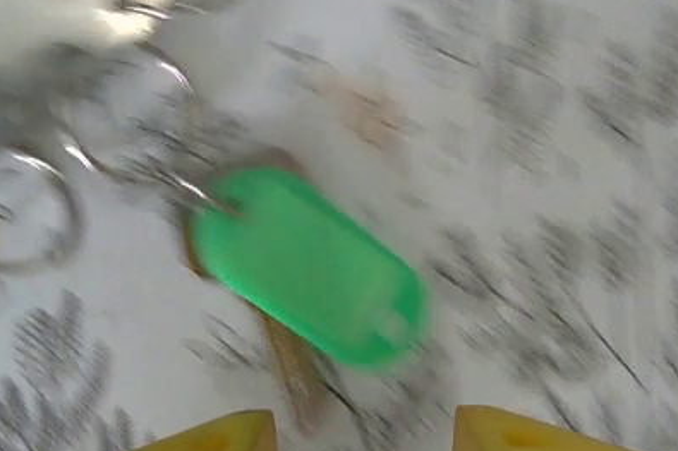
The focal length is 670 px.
will need to grip the green-tagged key, how wide is it
Answer: Around 0.02 meters
How long is the green-tagged key please?
Answer: Around 0.05 meters
